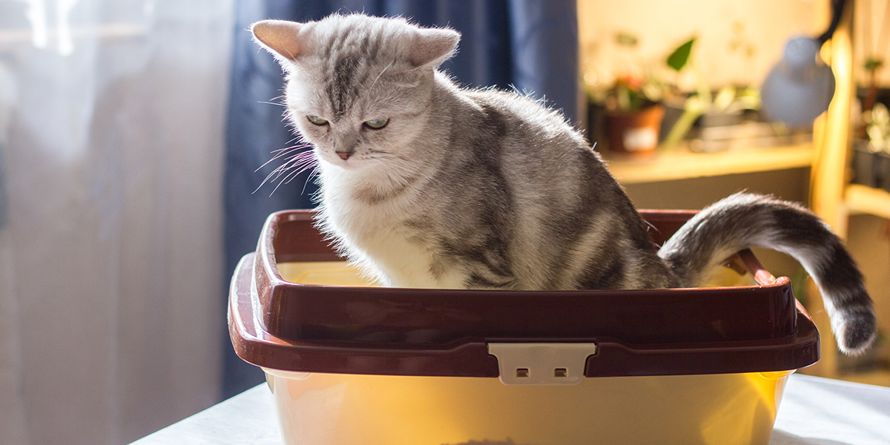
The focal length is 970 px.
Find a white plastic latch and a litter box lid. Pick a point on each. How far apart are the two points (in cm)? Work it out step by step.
White plastic latch: pixel (541, 362), depth ≈ 65.6 cm
Litter box lid: pixel (504, 317), depth ≈ 65.8 cm
Offset in the image plane ≈ 3.9 cm
Depth offset = 65.8 - 65.6 = 0.2 cm
Total distance = √(offset in the image plane² + depth offset²) = √(3.9² + 0.2²) = 3.9 cm
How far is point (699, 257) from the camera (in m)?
0.840
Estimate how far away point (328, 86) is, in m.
0.759
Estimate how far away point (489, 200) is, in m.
0.785
